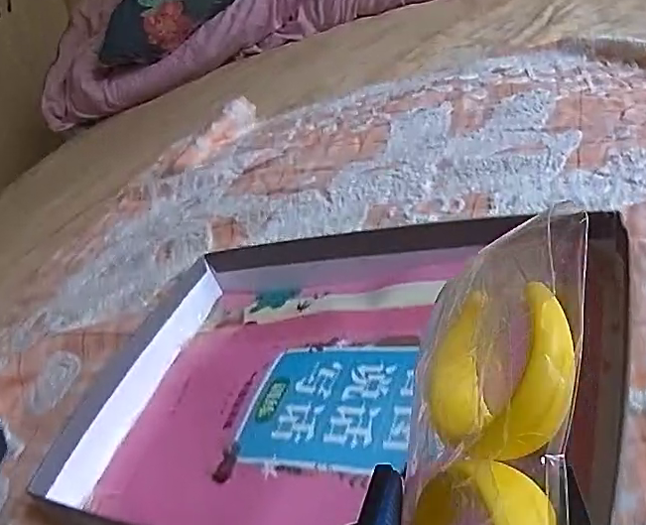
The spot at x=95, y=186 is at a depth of 1.028 metres.
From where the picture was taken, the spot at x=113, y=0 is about 1.686 metres away.
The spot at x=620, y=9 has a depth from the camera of 0.846 metres.
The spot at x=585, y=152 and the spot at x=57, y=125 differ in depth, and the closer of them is the spot at x=585, y=152.
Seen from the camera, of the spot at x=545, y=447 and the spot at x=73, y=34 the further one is the spot at x=73, y=34.
